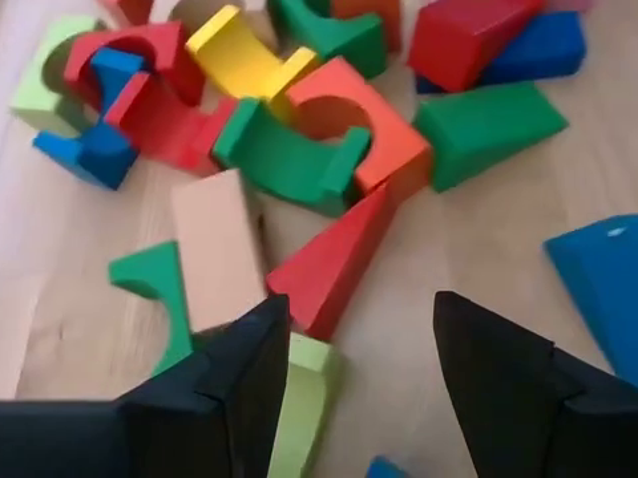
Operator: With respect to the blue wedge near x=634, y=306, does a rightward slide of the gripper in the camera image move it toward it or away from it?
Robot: Toward it.
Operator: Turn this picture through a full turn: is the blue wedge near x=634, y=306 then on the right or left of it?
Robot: Right.
